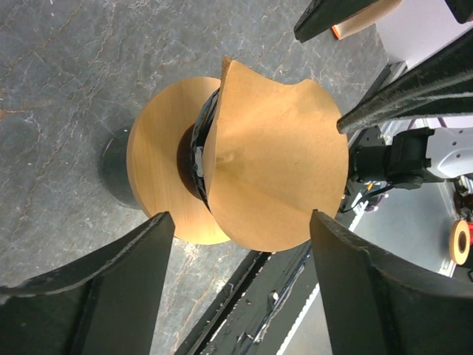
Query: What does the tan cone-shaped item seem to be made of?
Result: It seems to be made of brown paper.
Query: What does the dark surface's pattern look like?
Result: It is dark grey with a mottled, stone-like pattern.
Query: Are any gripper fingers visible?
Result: Yes, black gripper fingers are visible at the edges of the photo.
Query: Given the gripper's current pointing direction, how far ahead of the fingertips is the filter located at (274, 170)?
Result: 2.3 in
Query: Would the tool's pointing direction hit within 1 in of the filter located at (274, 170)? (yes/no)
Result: No
